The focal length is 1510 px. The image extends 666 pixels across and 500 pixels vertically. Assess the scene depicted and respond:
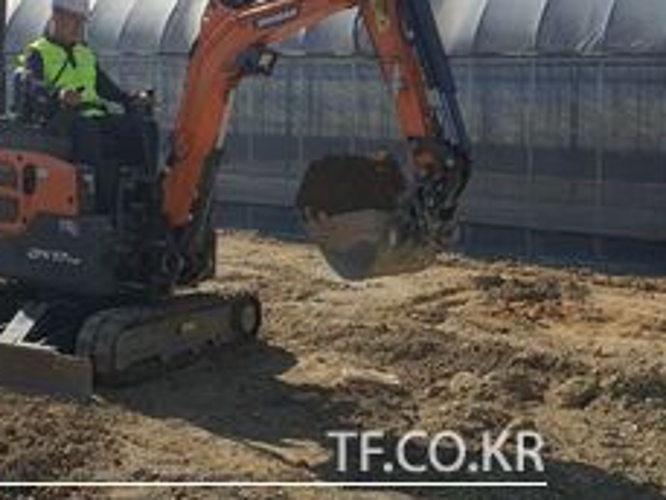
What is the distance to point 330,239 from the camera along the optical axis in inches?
350

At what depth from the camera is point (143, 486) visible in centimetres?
740

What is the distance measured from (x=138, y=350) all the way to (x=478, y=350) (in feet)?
7.96

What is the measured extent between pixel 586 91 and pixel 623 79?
46 centimetres

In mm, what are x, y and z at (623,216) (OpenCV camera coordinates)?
(3077, -364, 16264)

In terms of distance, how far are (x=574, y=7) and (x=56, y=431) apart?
10297 mm

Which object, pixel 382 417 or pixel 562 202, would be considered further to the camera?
pixel 562 202

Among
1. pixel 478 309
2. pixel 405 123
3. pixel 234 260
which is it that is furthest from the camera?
pixel 234 260

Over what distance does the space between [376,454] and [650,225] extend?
862cm

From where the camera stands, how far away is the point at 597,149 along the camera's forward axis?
1642 cm

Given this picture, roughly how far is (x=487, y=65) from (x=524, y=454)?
9.67 metres

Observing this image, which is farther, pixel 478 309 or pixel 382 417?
pixel 478 309

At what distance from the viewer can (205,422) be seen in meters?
8.76

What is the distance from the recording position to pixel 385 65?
29.0 ft

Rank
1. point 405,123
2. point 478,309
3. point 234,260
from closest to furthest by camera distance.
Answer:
point 405,123
point 478,309
point 234,260

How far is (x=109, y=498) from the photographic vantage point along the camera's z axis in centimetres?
727

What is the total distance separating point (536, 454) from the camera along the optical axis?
323 inches

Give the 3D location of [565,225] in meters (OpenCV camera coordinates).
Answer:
(2.53, -0.28, 16.69)

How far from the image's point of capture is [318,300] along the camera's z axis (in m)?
13.3

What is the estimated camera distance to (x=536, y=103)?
16891 millimetres

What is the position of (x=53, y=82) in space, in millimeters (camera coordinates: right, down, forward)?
(-1756, -1050, 9344)

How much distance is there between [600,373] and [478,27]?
8486mm

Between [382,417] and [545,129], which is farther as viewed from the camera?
[545,129]
